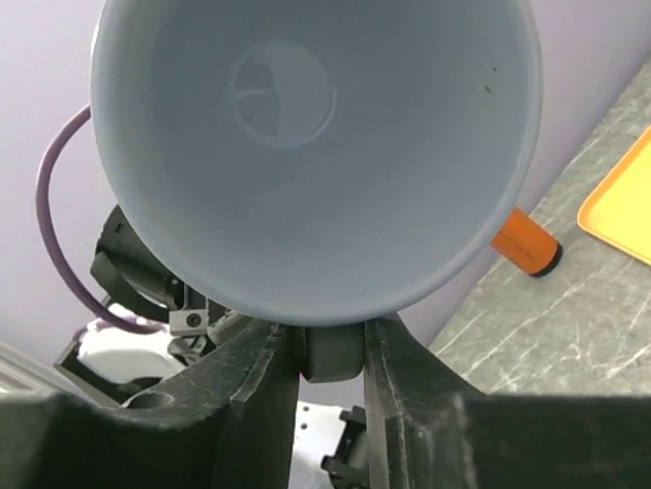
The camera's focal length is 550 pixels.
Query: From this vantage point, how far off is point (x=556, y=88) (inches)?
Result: 31.0
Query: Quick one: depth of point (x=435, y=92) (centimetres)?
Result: 11.6
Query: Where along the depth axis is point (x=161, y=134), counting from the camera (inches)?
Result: 4.2
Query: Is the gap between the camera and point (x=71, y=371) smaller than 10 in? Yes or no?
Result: no
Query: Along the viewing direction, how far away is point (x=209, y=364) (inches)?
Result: 3.7
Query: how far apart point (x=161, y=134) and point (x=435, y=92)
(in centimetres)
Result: 5.7
